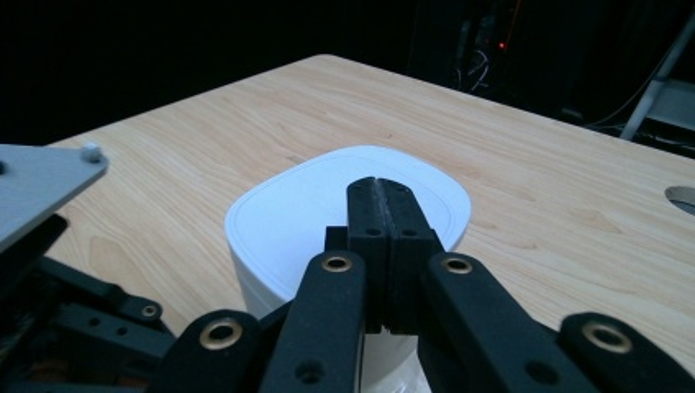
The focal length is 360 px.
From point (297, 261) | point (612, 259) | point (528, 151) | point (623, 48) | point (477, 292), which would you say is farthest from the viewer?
point (623, 48)

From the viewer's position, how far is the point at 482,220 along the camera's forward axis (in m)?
0.299

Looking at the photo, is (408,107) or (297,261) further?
(408,107)

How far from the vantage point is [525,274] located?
0.255m

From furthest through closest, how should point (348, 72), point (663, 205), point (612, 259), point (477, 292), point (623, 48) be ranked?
point (623, 48)
point (348, 72)
point (663, 205)
point (612, 259)
point (477, 292)

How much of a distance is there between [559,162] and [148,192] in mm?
406

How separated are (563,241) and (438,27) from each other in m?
1.286

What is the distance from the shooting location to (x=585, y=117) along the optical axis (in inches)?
60.43

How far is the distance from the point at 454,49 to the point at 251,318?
1558 mm

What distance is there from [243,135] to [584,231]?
352mm

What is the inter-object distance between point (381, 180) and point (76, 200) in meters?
0.323

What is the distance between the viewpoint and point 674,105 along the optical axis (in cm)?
119.0

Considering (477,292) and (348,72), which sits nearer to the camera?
(477,292)

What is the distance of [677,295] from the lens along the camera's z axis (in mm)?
241

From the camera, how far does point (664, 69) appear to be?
1.176 metres

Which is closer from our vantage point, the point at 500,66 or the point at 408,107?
the point at 408,107

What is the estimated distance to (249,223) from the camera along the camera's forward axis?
0.500ft

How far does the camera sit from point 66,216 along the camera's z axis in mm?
304

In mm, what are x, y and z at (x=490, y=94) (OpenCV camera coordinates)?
(686, -487, 1693)

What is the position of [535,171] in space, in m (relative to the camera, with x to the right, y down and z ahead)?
(0.188, -0.025, 0.354)

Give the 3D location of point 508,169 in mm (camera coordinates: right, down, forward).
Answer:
(162, -27, 356)

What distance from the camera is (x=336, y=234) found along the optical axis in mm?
93

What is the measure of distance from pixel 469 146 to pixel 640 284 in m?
0.197
